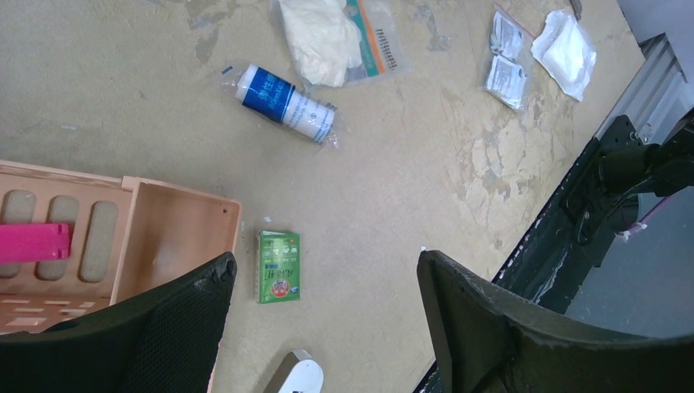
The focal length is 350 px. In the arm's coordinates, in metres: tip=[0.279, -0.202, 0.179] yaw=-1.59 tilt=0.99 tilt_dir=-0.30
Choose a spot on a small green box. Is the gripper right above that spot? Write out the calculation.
Small green box: pixel (279, 265)
Spot straight below the gripper: (269, 247)
Offset right in the image ≈ 0.008 m
Offset up in the image ≈ -0.015 m
Image right, in the arm's axes = (cos(yaw), sin(yaw)) = (cos(-1.59), sin(-1.59)) = (-0.019, -1.000)
Image up, in the arm's axes = (-sin(yaw), cos(yaw)) = (1.000, -0.019)
Move = offset right × image right + offset up × image up = 0.008 × (-0.019, -1.000) + (-0.015) × (1.000, -0.019) = (-0.015, -0.008) m
New position = tip + move = (0.279, -0.202) + (-0.015, -0.008) = (0.264, -0.210) m
Distance to move = √((-0.015)² + (-0.008)²) = 0.017 m
Lined up (within 0.02 m)? 0.017 < 0.02, so yes
